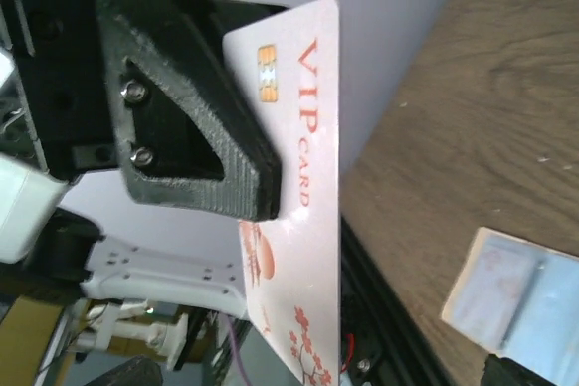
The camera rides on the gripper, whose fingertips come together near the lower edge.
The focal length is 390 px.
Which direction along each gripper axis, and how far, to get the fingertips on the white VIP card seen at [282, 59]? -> Left: 0.9 cm, up: 7.1 cm, forward: 1.6 cm
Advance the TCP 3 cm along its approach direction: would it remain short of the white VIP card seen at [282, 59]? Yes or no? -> No
